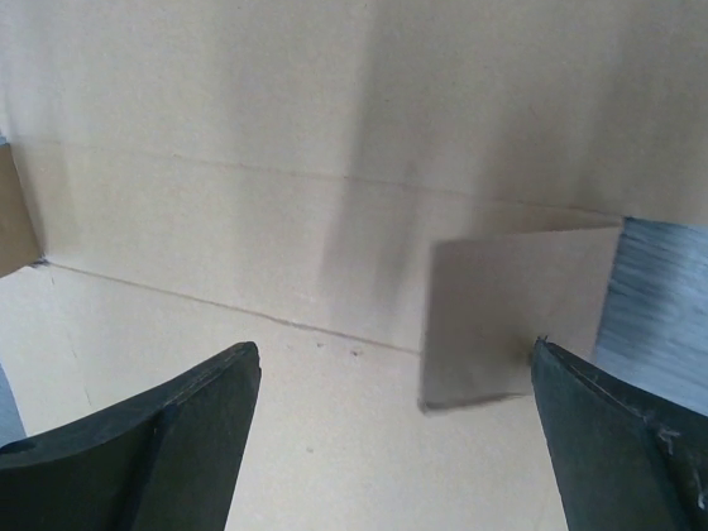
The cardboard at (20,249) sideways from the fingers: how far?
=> Something like 7.1 in left.
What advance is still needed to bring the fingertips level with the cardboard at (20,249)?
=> Around 3.3 in to go.
